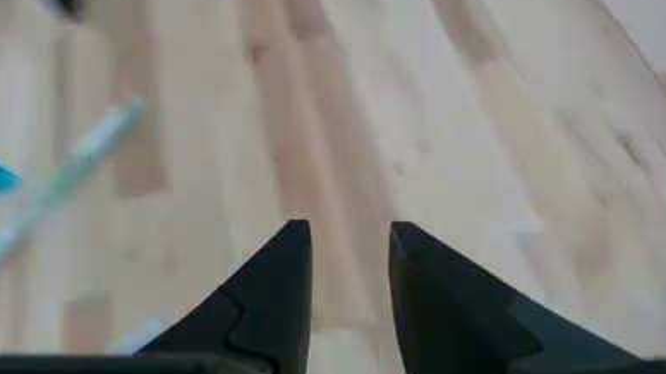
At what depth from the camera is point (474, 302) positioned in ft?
0.240

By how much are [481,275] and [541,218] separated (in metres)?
0.339

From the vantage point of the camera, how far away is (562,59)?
1.505ft

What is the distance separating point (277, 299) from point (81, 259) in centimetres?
40.8

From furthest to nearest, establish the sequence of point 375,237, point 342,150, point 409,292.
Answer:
point 342,150 > point 375,237 > point 409,292

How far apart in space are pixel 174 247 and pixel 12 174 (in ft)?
0.579

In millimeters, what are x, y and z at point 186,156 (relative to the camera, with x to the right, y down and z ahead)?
(-124, -25, 464)

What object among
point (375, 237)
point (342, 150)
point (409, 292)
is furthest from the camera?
point (342, 150)

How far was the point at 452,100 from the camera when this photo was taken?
1.490ft

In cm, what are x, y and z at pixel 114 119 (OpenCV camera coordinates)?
(-19.7, -6.1, 48.7)

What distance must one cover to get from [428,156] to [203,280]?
19.2 cm

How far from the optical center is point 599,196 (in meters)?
0.399

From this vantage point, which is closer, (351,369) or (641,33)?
(351,369)

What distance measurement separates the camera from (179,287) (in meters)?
0.409

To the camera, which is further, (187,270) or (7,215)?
(7,215)

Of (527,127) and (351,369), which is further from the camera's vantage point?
(527,127)

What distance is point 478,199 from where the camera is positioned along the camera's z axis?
41.1 cm

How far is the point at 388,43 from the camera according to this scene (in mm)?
491

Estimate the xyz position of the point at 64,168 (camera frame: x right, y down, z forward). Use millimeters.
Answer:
(-236, -16, 475)

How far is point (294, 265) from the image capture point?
0.084 m

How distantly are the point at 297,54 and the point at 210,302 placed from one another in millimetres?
450

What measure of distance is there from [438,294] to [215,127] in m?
0.419

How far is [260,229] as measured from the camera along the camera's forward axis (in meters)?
0.423
